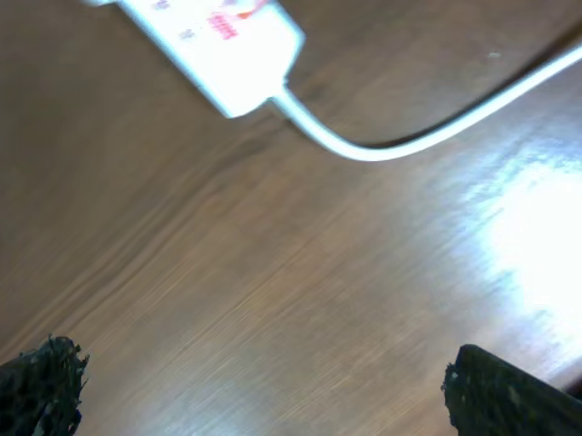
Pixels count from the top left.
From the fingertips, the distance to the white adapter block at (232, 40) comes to 203 mm.
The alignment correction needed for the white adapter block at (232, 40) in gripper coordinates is 23 mm to the left and 70 mm up.
